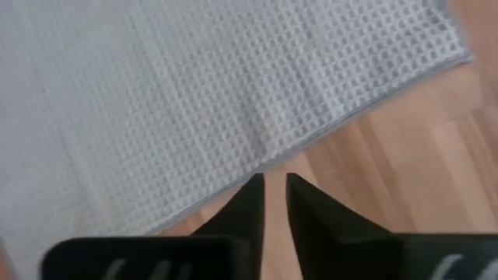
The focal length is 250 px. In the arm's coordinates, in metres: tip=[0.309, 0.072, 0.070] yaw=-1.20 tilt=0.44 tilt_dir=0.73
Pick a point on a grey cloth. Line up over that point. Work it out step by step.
Grey cloth: at (166, 93)
Spot straight below the gripper: (284, 171)
Error right in the picture: about -0.091 m
Error up in the picture: about 0.060 m
Picture right, in the arm's axes = (cos(yaw), sin(yaw)) = (cos(-1.20), sin(-1.20)) = (0.362, -0.932)
Picture up, in the arm's axes = (-sin(yaw), cos(yaw)) = (0.932, 0.362)
Move = error right * picture right + error up * picture up = -0.091 * (0.362, -0.932) + 0.060 * (0.932, 0.362) = (0.023, 0.107) m
Goal = tip + move = (0.309, 0.072) + (0.023, 0.107) = (0.332, 0.179) m
Length of the move = sqrt(0.023^2 + 0.107^2) = 0.109 m
Lined up before the move (within 0.02 m)? 0.109 >= 0.02, so no
